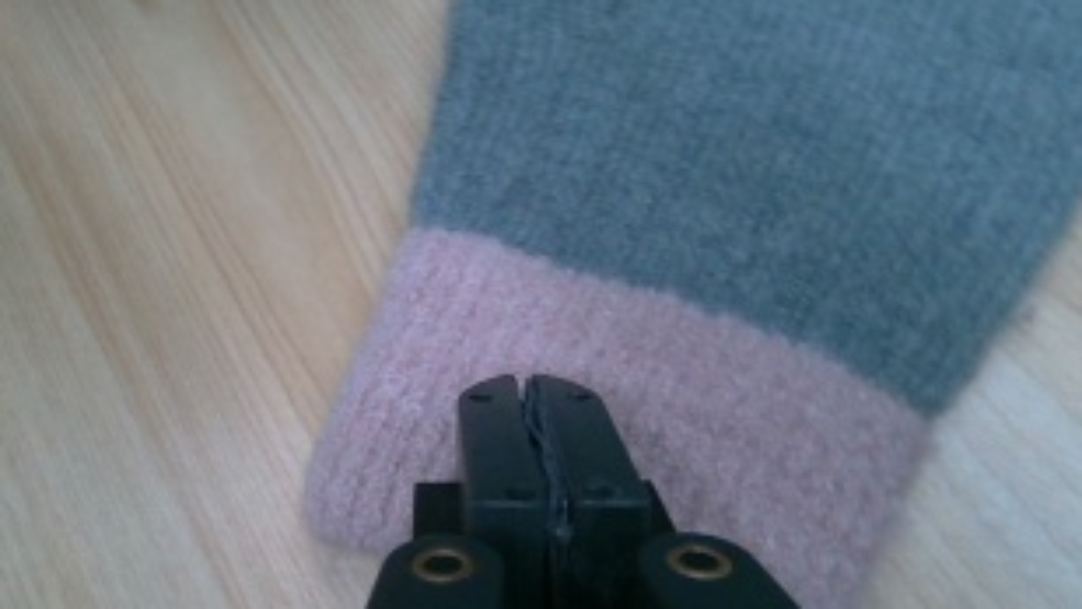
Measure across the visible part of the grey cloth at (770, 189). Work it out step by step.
Real size ≈ 10.5 cm
Endpoints: (418, 189), (1080, 189)
Size in pixels = 1080 - 418 = 662 px
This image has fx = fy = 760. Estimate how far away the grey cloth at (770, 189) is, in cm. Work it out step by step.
Distance = focal length × real size / size in pixels = 760 × 10.5 / 662 = 12.1 cm
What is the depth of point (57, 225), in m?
0.154
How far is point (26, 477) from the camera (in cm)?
14.2
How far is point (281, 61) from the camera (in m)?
0.153
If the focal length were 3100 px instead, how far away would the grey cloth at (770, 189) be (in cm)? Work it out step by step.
Distance = focal length × real size / size in pixels = 3100 × 10.5 / 662 = 49.2 cm
